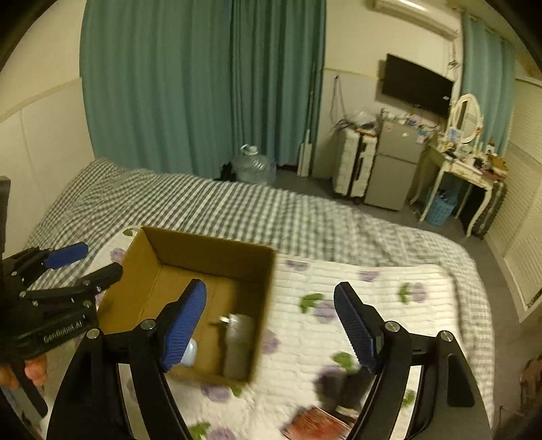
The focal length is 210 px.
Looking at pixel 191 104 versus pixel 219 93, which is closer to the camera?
pixel 191 104

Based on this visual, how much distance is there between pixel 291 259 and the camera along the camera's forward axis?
1.252 feet

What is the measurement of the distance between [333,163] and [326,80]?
86.2cm

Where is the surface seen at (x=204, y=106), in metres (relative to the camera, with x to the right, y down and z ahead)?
(-0.552, -1.019, 1.478)

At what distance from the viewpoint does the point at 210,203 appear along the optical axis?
503 millimetres

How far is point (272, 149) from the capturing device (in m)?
2.161

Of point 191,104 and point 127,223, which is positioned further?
point 191,104

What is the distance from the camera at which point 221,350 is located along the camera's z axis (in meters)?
0.273

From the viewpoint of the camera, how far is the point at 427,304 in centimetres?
29.9

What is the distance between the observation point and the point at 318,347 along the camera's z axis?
286mm

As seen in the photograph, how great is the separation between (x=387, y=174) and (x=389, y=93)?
2.533ft

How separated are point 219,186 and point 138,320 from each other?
397 mm

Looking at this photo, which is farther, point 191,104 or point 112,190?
point 191,104

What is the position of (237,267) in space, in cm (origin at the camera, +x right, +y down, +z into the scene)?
(-5.2, 6.3, 32.3)

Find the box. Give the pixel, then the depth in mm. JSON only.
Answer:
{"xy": [217, 257], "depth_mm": 310}

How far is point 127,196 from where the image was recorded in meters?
0.509

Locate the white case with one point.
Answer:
(190, 352)

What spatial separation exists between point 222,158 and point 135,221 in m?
1.768

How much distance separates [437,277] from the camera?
32.6cm
